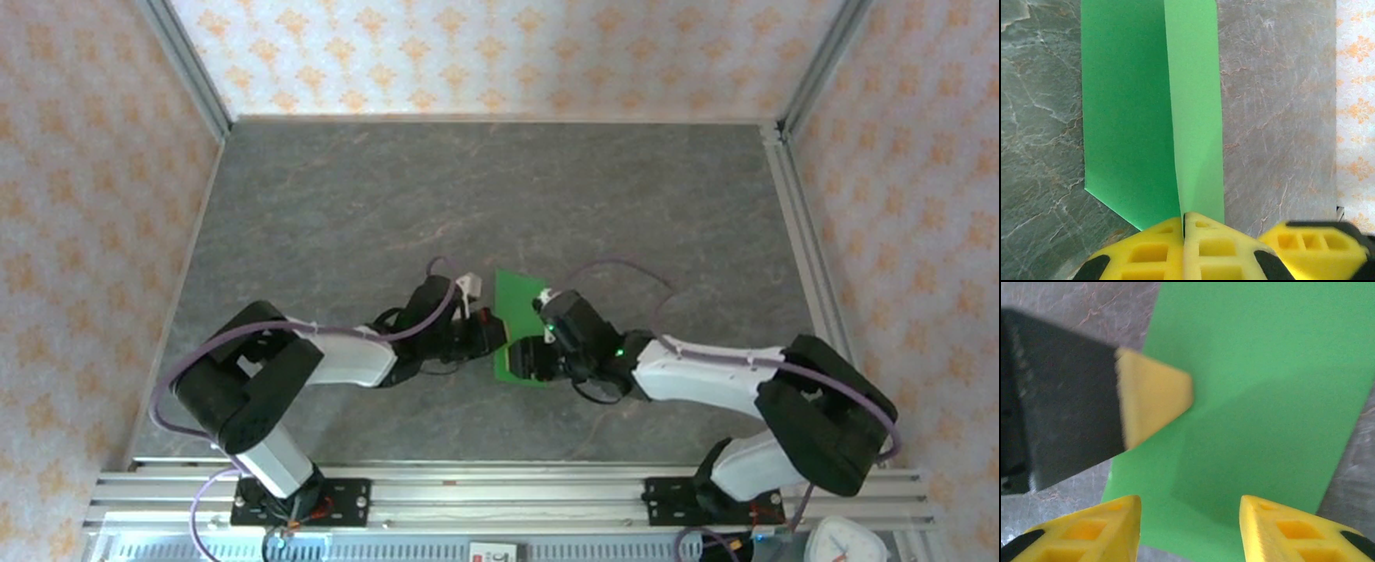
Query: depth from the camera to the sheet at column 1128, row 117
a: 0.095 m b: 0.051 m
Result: a
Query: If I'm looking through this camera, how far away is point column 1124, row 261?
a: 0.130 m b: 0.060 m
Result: b
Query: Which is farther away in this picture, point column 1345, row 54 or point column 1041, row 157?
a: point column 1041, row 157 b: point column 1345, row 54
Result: b
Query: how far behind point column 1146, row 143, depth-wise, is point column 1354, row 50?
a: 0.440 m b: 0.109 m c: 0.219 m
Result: a
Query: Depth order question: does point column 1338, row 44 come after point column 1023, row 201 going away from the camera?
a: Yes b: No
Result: a
